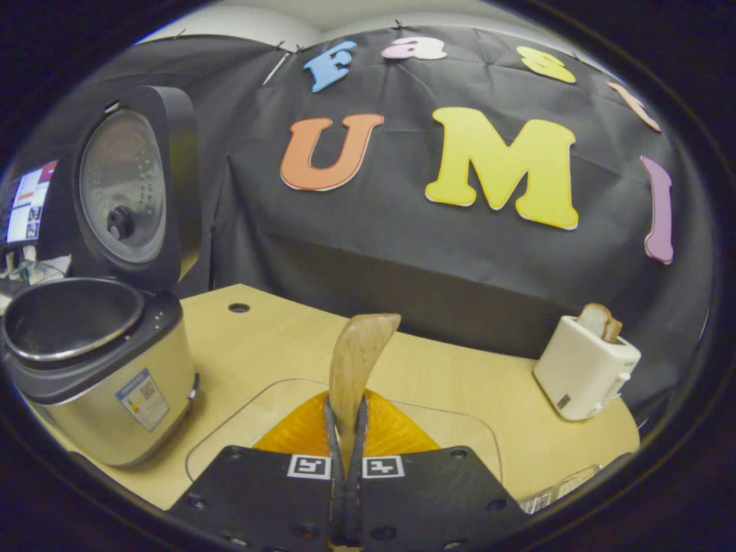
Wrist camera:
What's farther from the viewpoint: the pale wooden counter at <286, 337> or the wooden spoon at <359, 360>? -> The pale wooden counter.
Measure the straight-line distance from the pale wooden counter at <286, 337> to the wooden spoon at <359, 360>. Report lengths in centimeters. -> 36.7 cm.
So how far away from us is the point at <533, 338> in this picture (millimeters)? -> 492 mm.
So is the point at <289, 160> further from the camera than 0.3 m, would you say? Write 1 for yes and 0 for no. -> 1
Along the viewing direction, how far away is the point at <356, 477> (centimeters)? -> 5.6 cm.
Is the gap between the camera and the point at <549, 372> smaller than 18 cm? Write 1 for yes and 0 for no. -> 0
